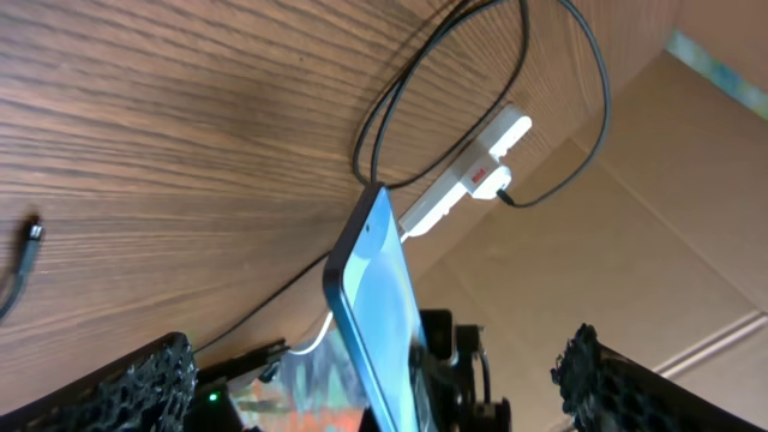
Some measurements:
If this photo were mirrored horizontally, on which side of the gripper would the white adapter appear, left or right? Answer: left
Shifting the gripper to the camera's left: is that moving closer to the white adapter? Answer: no
